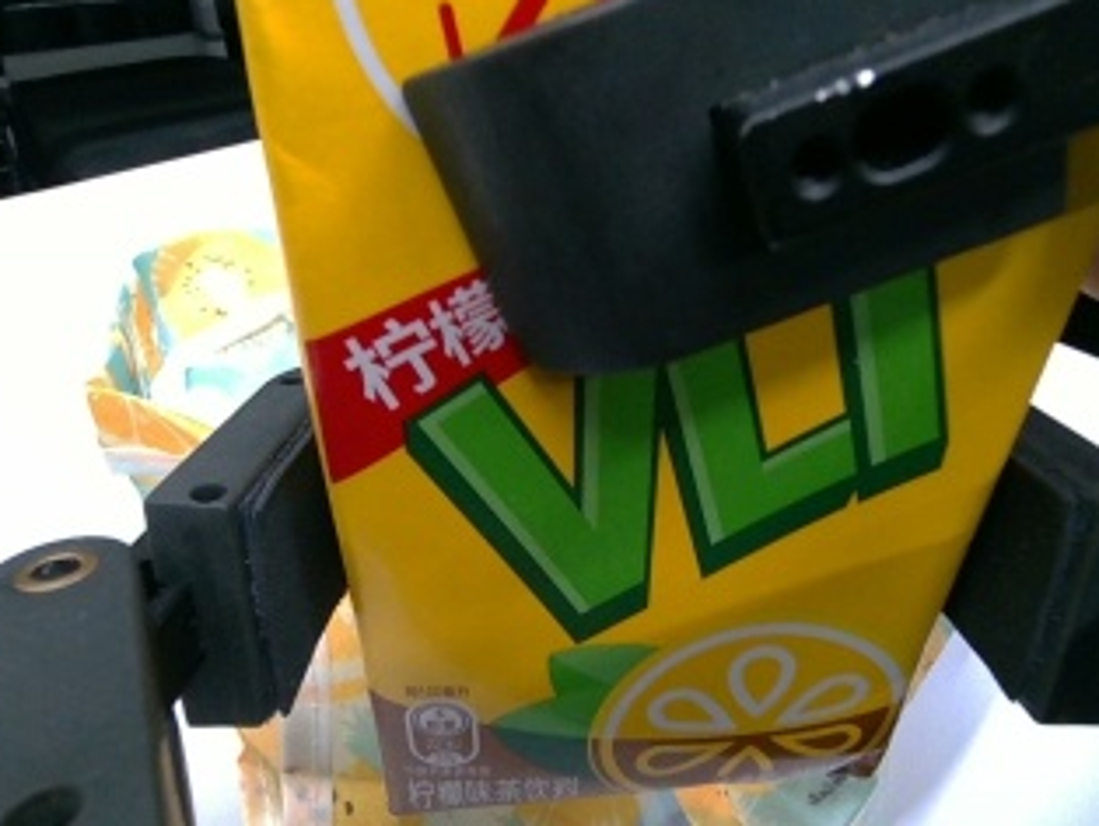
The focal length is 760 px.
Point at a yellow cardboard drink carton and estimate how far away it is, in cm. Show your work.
Location: (652, 544)
Opposite edges: (316, 400), (1048, 344)
Span in pixels = √((1048 - 316)² + (400 - 344)²) = 734 px
True span ≈ 6.4 cm
Distance = focal length × true span / span in pixels = 760 × 6.4 / 734 = 6.6 cm
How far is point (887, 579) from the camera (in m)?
0.08
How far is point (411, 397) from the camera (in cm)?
6.1
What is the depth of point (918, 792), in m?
0.20
